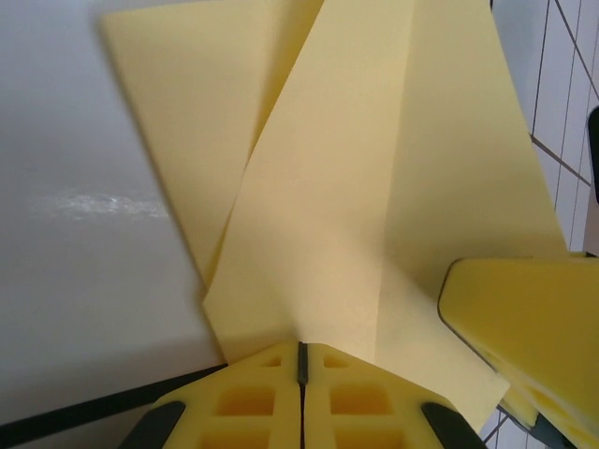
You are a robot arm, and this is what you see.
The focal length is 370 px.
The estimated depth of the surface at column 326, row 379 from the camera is 7.2 centimetres.
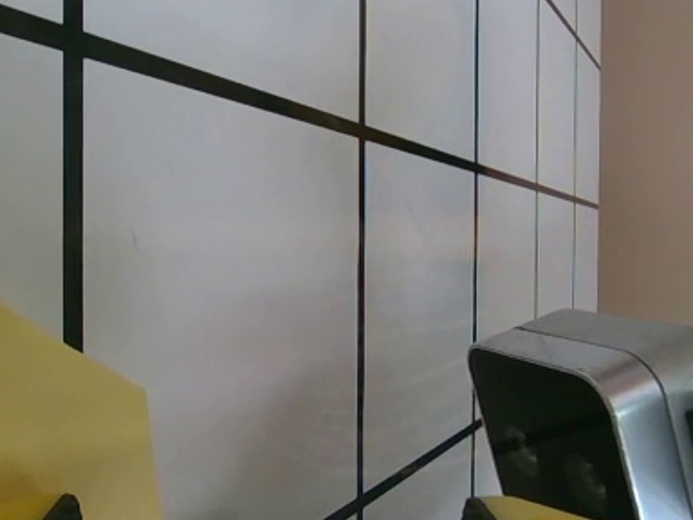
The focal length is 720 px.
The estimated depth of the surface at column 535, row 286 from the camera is 37.1 centimetres.
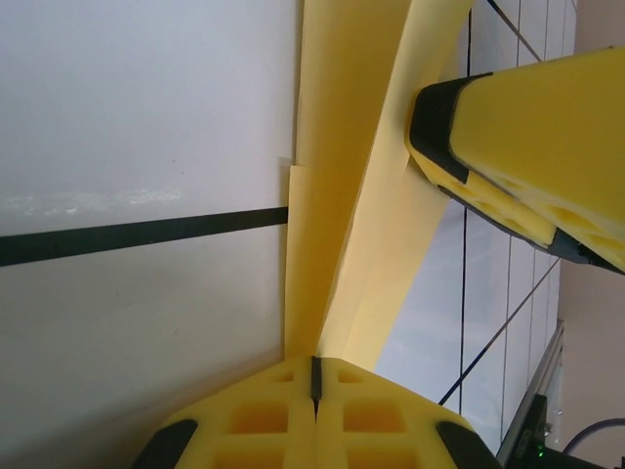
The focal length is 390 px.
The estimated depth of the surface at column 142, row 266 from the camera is 6.6 centimetres.
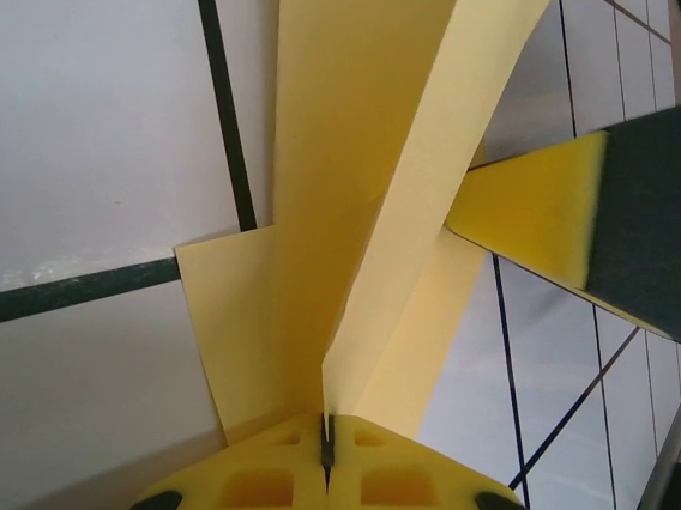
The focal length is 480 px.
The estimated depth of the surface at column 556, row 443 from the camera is 19.8 centimetres.
